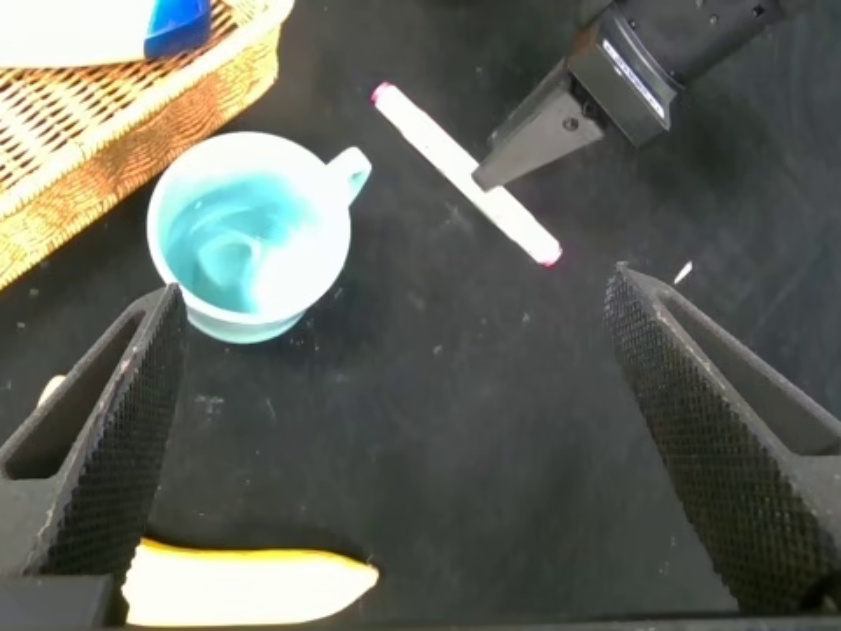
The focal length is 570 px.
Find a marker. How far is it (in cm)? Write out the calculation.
Position in the image: (409, 120)
Edges: (377, 88), (556, 261)
Size in the image = sqrt((556 - 377)**2 + (261 - 88)**2) = 249 px
True size ~ 15.5 cm
Depth = focal length * true size / size in the image = 570 * 15.5 / 249 = 35.5 cm
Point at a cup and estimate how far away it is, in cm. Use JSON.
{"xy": [249, 200], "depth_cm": 28.3}
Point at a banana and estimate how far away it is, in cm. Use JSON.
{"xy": [191, 588], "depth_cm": 25.1}
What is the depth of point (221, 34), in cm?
32.8
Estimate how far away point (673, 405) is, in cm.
9.6
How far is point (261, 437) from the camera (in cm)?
29.8
